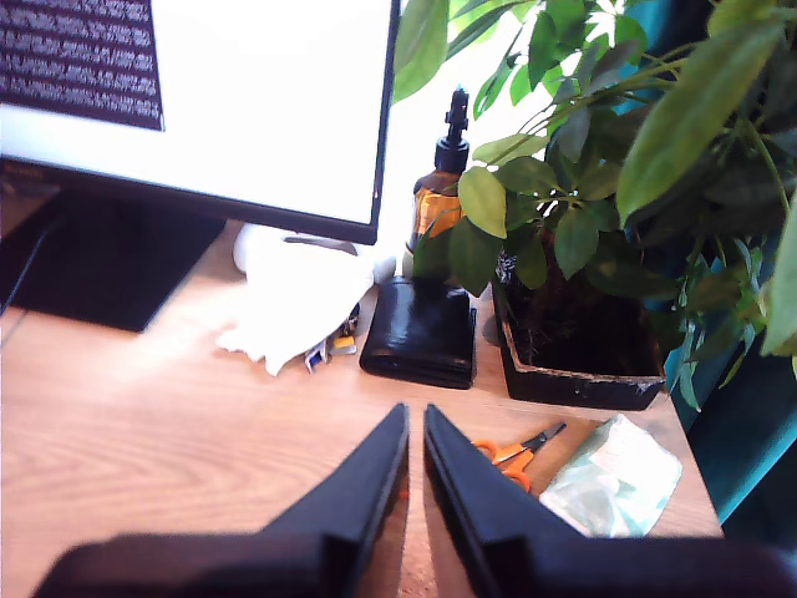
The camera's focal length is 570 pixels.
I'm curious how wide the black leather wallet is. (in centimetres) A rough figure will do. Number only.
9
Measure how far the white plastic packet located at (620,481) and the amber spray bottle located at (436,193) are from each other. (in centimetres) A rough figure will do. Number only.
27
